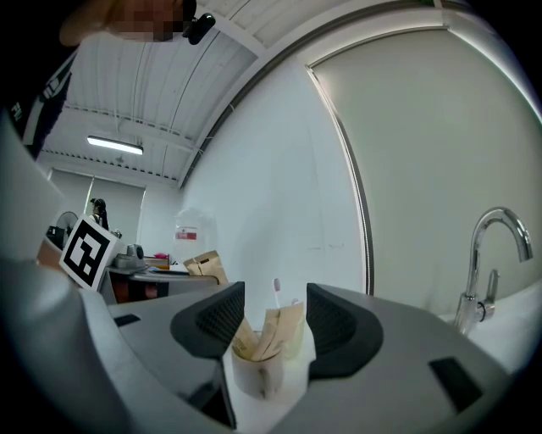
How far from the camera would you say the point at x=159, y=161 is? about 233 centimetres
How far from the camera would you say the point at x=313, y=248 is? about 37 centimetres
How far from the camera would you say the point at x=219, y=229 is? about 89 centimetres
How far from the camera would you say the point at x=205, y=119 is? about 157 centimetres
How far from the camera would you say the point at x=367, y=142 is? about 44 centimetres
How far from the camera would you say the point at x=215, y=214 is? about 100 centimetres
